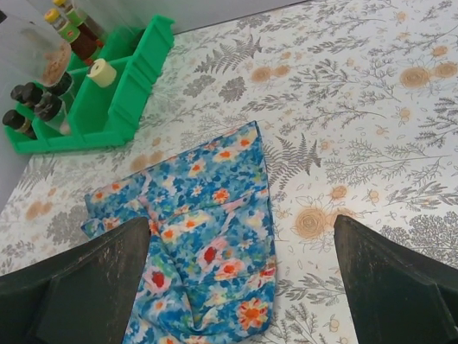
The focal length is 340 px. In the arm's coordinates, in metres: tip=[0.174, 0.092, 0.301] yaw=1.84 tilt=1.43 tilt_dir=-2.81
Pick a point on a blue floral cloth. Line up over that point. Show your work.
Blue floral cloth: at (206, 294)
Going straight down, the gripper lands at: (351, 321)
Offset right in the image ≈ -0.183 m
Offset up in the image ≈ 0.044 m
Image right, in the arm's axes = (cos(yaw), sin(yaw)) = (cos(1.84), sin(1.84)) = (-0.266, 0.964)
Image up, in the arm's axes = (-sin(yaw), cos(yaw)) = (-0.964, -0.266)
Move = offset right × image right + offset up × image up = -0.183 × (-0.266, 0.964) + 0.044 × (-0.964, -0.266) = (0.006, -0.188) m
Goal = tip + move = (0.174, 0.092) + (0.006, -0.188) = (0.180, -0.096) m
Distance to move = √(0.006² + (-0.188)²) = 0.188 m
Lined up to begin with (within 0.02 m)? 0.188 ≥ 0.02, so no
